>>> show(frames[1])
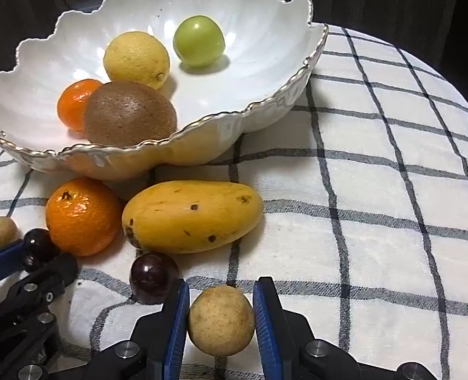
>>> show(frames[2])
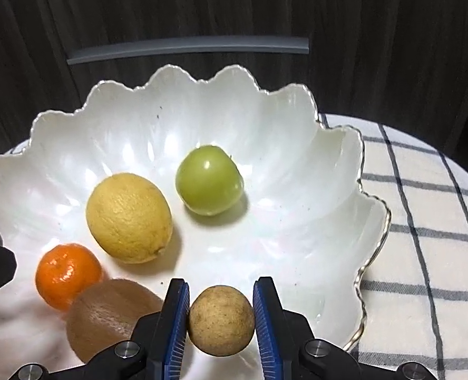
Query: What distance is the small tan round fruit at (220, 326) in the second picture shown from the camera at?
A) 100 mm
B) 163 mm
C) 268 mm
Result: A
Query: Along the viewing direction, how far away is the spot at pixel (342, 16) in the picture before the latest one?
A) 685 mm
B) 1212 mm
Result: A
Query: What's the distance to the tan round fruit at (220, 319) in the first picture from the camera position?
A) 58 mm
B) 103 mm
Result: B
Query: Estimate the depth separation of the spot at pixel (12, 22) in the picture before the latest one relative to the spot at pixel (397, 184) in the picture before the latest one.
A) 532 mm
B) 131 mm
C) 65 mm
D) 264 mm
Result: A
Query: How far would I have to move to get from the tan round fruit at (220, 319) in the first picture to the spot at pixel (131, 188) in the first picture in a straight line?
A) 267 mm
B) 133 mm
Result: B
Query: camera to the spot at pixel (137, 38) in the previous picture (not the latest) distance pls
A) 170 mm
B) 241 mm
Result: B
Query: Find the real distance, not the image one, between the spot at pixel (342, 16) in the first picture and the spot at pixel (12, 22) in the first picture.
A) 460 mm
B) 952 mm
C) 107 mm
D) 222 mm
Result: B
